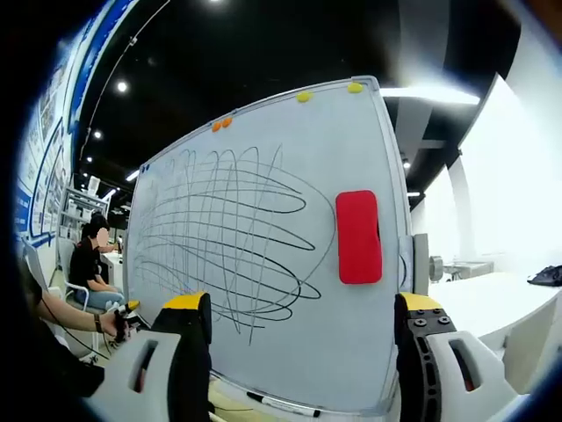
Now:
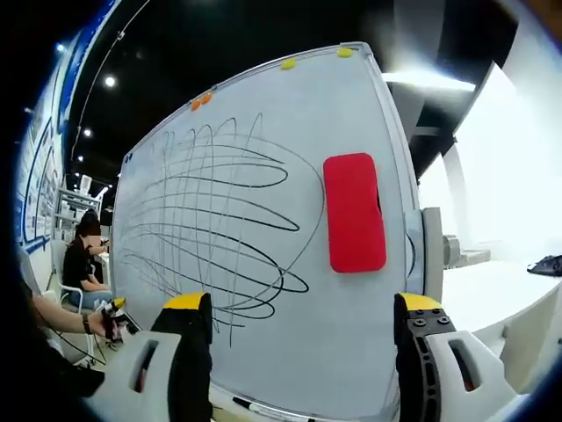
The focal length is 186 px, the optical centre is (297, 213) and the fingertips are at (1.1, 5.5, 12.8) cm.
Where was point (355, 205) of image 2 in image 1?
[359, 232]
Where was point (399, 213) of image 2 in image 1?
[394, 238]
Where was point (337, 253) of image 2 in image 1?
[345, 268]
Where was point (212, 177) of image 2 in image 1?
[236, 199]
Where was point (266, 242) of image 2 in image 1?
[287, 258]
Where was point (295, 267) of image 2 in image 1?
[310, 279]
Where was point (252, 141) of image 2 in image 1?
[274, 172]
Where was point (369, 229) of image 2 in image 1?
[369, 252]
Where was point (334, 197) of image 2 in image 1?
[343, 225]
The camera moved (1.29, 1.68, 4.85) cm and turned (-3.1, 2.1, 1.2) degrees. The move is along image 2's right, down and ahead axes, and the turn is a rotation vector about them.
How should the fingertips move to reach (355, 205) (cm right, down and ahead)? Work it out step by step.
Same point in image 1: (359, 232)
Lens distortion: small
With the camera's turn undone = (359, 232) rotated by (3.1, -2.1, -1.2) degrees = (352, 221)
Parallax in y = 221 − 205 = 16 px
Pixels from centre = 221 − 213 = 8 px
Depth = (focal length × move down − pixels from centre × move ahead) / parallax = (186 × 1.68 − 8 × 4.85) / 16 = (312.48 − 38.8) / 16 = 273.68 / 16 = 17.1 cm
Right of the camera ≈ 5.5 cm
Down from the camera ≈ -0.8 cm
From the fingertips = (right, down, depth) − fingertips = (5.5, -0.8, 17.1) − (1.1, 5.5, 12.8) = (4.4, -6.3, 4.3) cm
Between the fingers? no
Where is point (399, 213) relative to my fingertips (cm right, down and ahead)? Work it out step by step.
Same point in image 1: (394, 238)
Lens distortion: too large to triangulate
Depth by eye ≈ 16.3 cm
Right of the camera ≈ 10.0 cm
Down from the camera ≈ 0.0 cm
From the fingertips = (right, down, depth) − fingertips = (10.0, 0.0, 16.3) − (1.1, 5.5, 12.8) = (8.9, -5.5, 3.5) cm
Between the fingers? no
